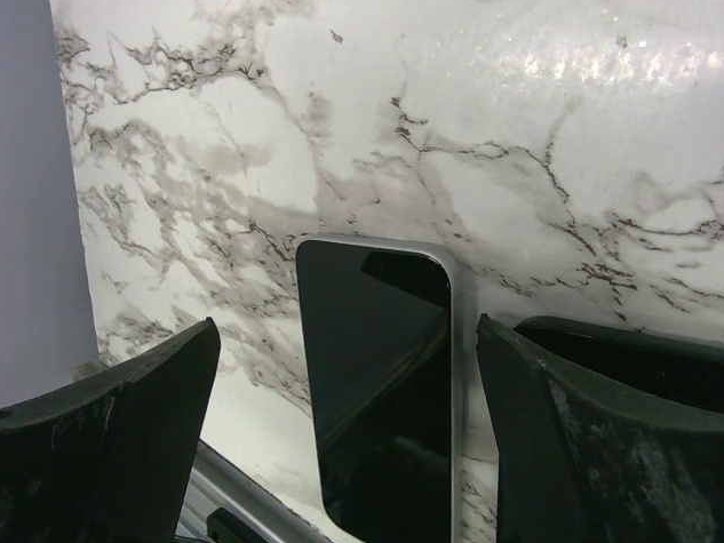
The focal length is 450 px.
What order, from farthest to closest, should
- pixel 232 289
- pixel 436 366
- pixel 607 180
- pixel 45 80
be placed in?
1. pixel 45 80
2. pixel 232 289
3. pixel 436 366
4. pixel 607 180

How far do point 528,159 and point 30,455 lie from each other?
13.2 centimetres

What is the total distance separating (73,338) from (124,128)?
0.223 m

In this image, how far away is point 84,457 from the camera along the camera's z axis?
0.080 metres

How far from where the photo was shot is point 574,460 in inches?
3.12

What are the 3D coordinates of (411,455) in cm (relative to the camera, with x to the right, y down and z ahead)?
(2.0, 7.3, 17.7)

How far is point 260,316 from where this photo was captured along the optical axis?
8.78 inches

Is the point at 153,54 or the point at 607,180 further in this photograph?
the point at 153,54

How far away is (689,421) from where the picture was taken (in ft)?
0.217

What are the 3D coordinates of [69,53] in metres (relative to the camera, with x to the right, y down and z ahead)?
(-0.175, -0.130, 0.267)

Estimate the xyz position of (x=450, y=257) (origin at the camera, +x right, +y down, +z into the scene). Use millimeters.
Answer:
(29, -5, 149)

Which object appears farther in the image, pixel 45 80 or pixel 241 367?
pixel 45 80

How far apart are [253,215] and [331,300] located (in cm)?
5.9

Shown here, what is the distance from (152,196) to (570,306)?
22.2 cm

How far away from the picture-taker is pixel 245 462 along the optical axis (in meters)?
0.267

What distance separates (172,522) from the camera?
0.375ft

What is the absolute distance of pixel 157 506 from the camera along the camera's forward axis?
0.347ft

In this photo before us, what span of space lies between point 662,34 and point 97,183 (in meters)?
0.301

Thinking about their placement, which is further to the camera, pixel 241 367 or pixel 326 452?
pixel 241 367

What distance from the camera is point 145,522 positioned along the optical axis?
10.1 cm

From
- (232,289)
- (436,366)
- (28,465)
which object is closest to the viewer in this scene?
(28,465)

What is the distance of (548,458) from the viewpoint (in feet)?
0.298

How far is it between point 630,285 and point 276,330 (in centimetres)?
15.3
